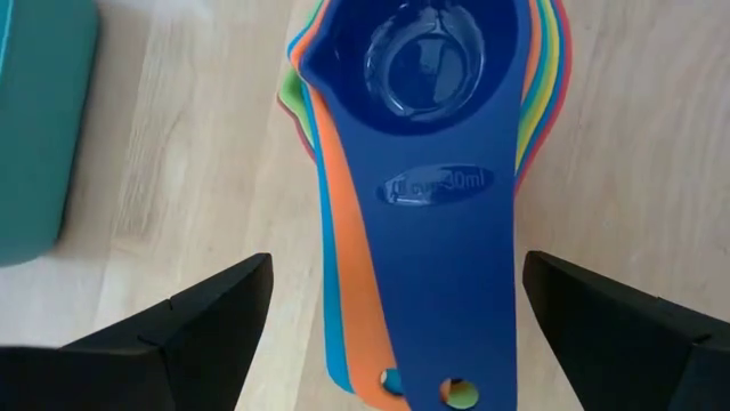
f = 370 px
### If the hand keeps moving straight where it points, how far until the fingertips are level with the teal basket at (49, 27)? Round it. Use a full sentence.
To be level with the teal basket at (49, 27), the gripper must still advance 12 centimeters.

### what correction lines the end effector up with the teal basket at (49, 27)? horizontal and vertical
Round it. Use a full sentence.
You point straight at the teal basket at (49, 27) after moving 18 centimeters to the left and 8 centimeters up.

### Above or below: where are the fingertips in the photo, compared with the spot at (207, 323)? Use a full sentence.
In the photo, the fingertips are above the spot at (207, 323).

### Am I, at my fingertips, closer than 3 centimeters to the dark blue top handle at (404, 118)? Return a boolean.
false

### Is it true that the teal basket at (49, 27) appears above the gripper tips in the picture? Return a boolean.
True.

